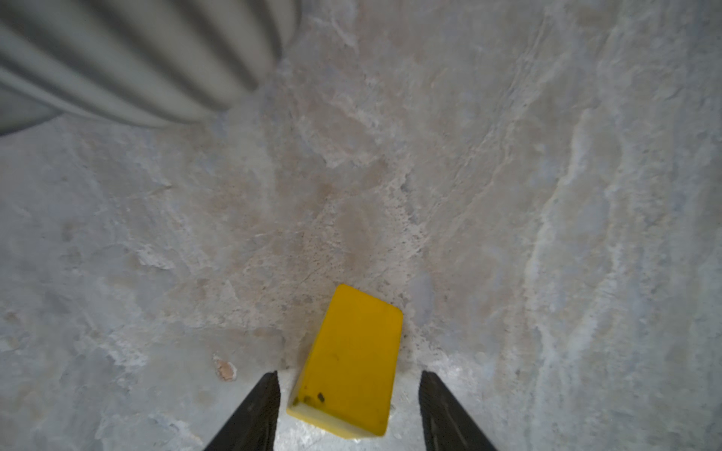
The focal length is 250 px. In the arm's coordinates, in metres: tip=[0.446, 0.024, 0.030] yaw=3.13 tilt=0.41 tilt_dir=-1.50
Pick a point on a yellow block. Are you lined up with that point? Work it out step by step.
Yellow block: pixel (342, 390)
Spot straight below the gripper: (344, 388)
Gap right in the picture ≈ -0.001 m
Gap up in the picture ≈ 0.006 m
Picture right, in the arm's axes = (cos(yaw), sin(yaw)) = (cos(3.13), sin(3.13)) = (-1.000, 0.012)
Picture up, in the arm's axes = (-sin(yaw), cos(yaw)) = (-0.012, -1.000)
Move = gap right × picture right + gap up × picture up = -0.001 × (-1.000, 0.012) + 0.006 × (-0.012, -1.000) = (0.001, -0.006) m
New position = tip + move = (0.446, 0.024) + (0.001, -0.006) = (0.447, 0.018) m
Length of the move = √(0.001² + (-0.006)²) = 0.006 m
Lined up (within 0.02 m)? 0.006 < 0.02, so yes
